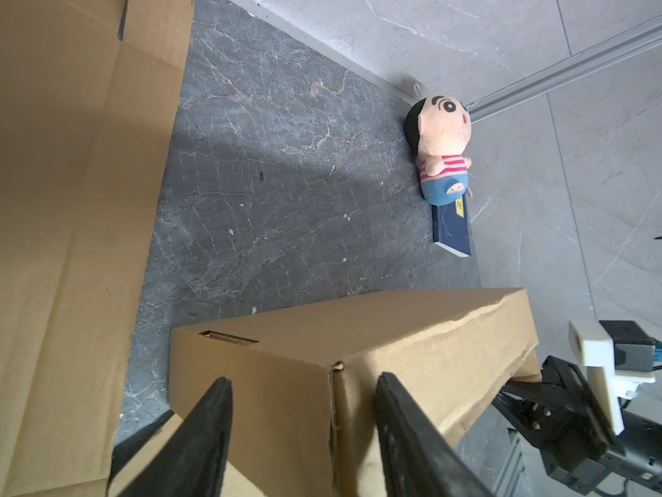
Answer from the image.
Operator: What is the forward (approach-axis) distance from the jaw tips to the cardboard at x=303, y=359?
Robot: 0.6 cm
Operator: How much should the hand move in the plane perpendicular to the gripper's axis to point right at the cardboard at x=303, y=359?
Robot: 0.1 cm to the right, then 0.9 cm up
